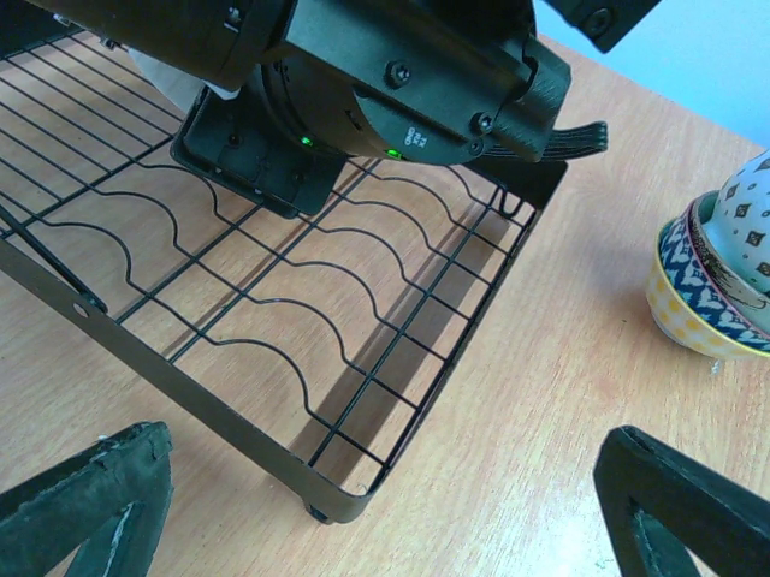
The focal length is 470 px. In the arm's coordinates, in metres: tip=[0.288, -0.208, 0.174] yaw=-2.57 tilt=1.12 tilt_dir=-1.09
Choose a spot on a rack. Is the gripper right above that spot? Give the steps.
Rack: at (311, 337)
Where the gripper would land: (318, 563)
Error right in the image ≈ -0.016 m
Error up in the image ≈ 0.122 m
Image right, in the arm's axes = (cos(yaw), sin(yaw)) = (cos(-2.57), sin(-2.57)) = (-0.841, -0.541)
Image up, in the arm's axes = (-sin(yaw), cos(yaw)) = (0.541, -0.841)
Move = error right × image right + error up × image up = -0.016 × (-0.841, -0.541) + 0.122 × (0.541, -0.841) = (0.079, -0.094) m
Goal = tip + move = (0.288, -0.208) + (0.079, -0.094) = (0.367, -0.302) m
Distance to move = √(0.079² + (-0.094)²) = 0.123 m
Lined up (within 0.02 m)? 0.123 ≥ 0.02, so no
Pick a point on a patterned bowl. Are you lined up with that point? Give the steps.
Patterned bowl: at (675, 317)
Where the gripper would land: (318, 563)
Error right in the image ≈ 0.224 m
Error up in the image ≈ 0.148 m
Image right, in the arm's axes = (cos(yaw), sin(yaw)) = (cos(-2.57), sin(-2.57)) = (-0.841, -0.541)
Image up, in the arm's axes = (-sin(yaw), cos(yaw)) = (0.541, -0.841)
Move = error right × image right + error up × image up = 0.224 × (-0.841, -0.541) + 0.148 × (0.541, -0.841) = (-0.108, -0.246) m
Goal = tip + move = (0.288, -0.208) + (-0.108, -0.246) = (0.180, -0.454) m
Distance to move = √((-0.108)² + (-0.246)²) = 0.269 m
Lined up (within 0.02 m)? 0.269 ≥ 0.02, so no
